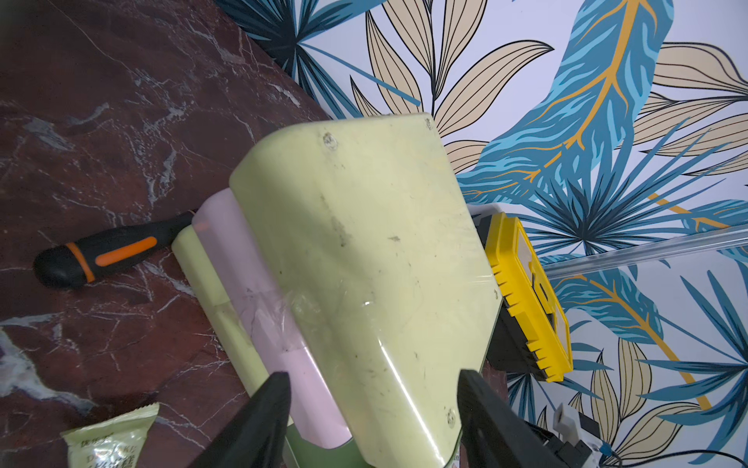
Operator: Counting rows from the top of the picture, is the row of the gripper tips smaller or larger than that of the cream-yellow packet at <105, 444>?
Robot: smaller
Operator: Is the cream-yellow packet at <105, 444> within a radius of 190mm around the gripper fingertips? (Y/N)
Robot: N
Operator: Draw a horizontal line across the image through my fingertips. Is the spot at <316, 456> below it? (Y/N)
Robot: Y
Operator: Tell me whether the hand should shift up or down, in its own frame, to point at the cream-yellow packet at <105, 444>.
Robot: down
